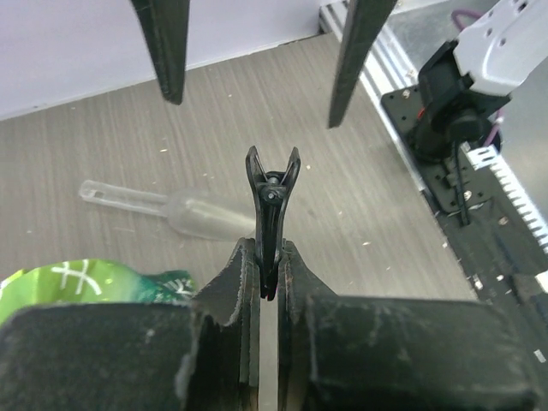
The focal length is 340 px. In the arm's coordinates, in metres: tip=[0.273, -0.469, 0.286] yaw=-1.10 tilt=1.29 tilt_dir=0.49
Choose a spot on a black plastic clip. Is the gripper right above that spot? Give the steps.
Black plastic clip: pixel (272, 186)
Spot straight below the gripper: (286, 314)
Error right in the image ≈ 0.003 m
Error up in the image ≈ 0.023 m
Image right, in the arm's axes = (cos(yaw), sin(yaw)) = (cos(-1.10), sin(-1.10)) = (0.454, -0.891)
Image up, in the arm's axes = (-sin(yaw), cos(yaw)) = (0.891, 0.454)
Move = error right × image right + error up × image up = 0.003 × (0.454, -0.891) + 0.023 × (0.891, 0.454) = (0.022, 0.008) m
New position = tip + move = (0.273, -0.469) + (0.022, 0.008) = (0.295, -0.461) m
Distance to move = √(0.022² + 0.008²) = 0.023 m
Lined up (within 0.02 m)? 0.023 ≥ 0.02, so no
